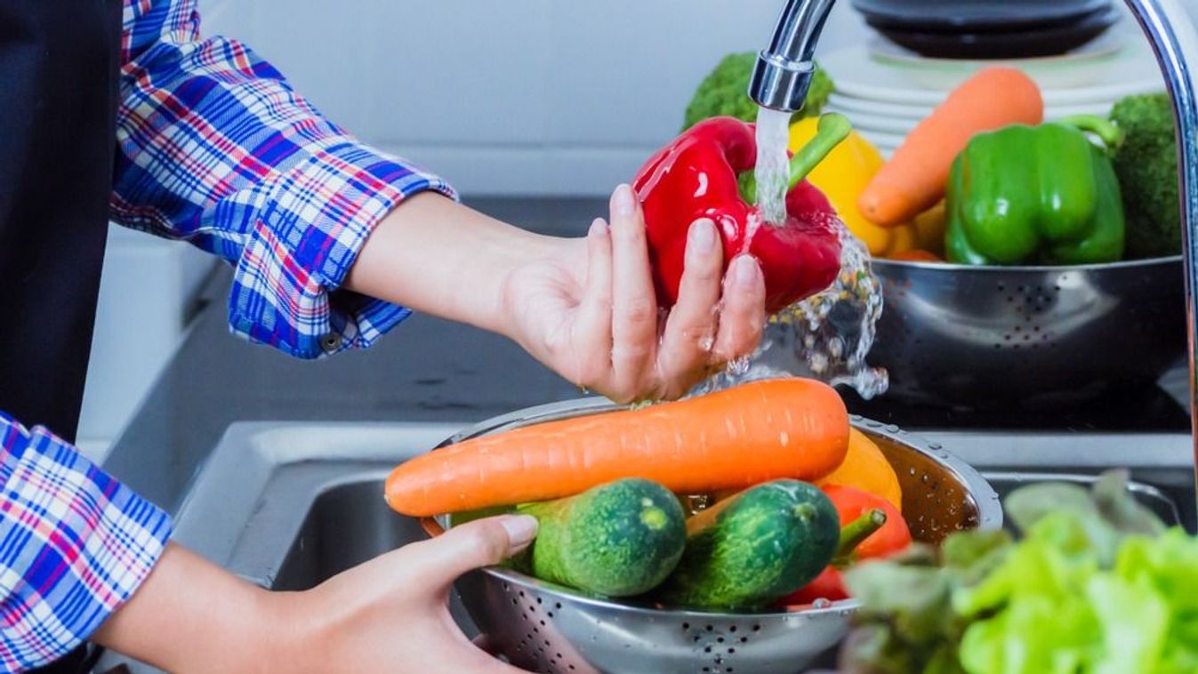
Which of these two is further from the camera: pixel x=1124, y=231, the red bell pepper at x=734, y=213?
pixel x=1124, y=231
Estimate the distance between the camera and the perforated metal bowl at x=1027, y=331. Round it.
144 centimeters
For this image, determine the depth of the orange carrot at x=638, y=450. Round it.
121 centimeters
